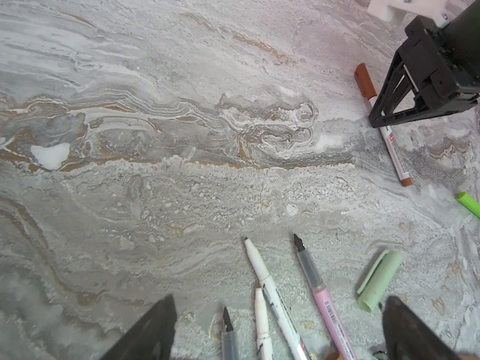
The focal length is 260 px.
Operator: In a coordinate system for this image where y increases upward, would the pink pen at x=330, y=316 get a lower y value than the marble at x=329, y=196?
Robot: Yes.
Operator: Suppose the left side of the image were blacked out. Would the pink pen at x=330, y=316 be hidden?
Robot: No.
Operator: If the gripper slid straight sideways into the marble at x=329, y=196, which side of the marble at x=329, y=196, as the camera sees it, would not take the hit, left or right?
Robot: Right.
